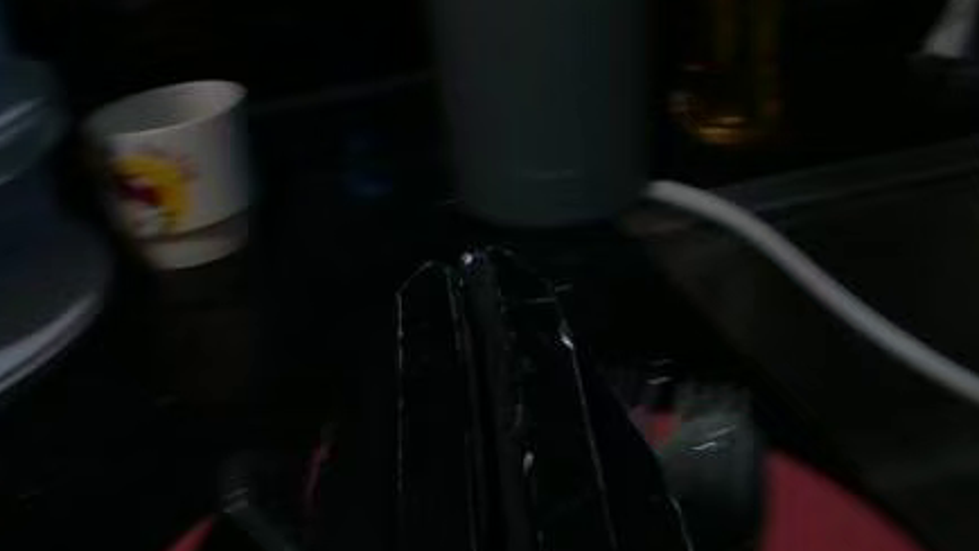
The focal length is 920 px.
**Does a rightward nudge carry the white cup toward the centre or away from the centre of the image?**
toward the centre

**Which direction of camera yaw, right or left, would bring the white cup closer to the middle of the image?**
left

